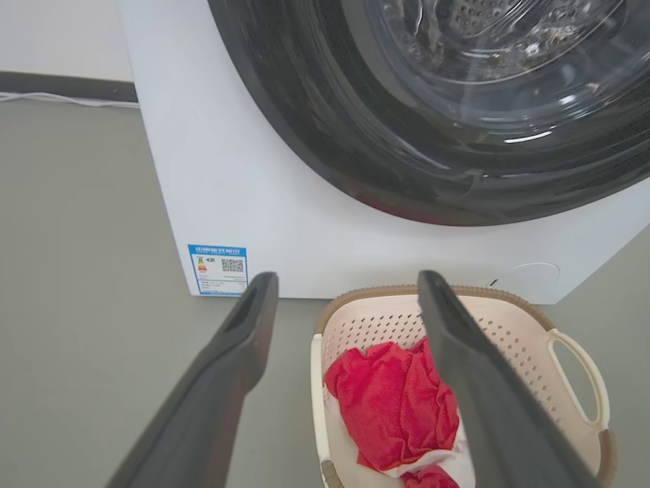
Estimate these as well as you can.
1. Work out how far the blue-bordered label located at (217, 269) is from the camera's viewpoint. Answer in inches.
18.3 in
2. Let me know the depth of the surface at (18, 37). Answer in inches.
37.7 in
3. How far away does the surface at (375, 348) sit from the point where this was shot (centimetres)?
47.3 cm
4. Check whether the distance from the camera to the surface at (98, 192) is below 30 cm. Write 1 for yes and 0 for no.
0
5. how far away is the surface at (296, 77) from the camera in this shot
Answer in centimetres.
26.4 cm
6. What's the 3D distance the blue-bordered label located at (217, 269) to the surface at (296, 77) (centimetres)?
27.9 cm
